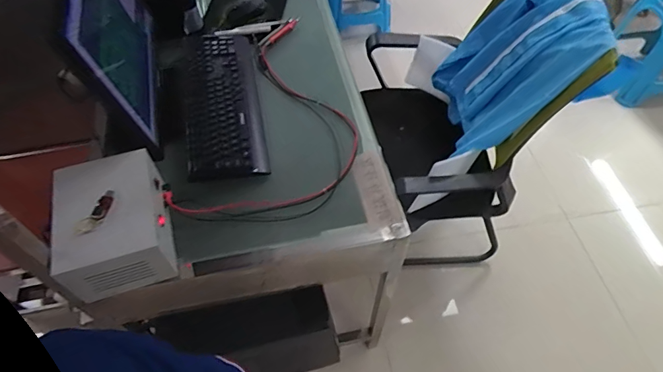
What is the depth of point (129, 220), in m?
0.671
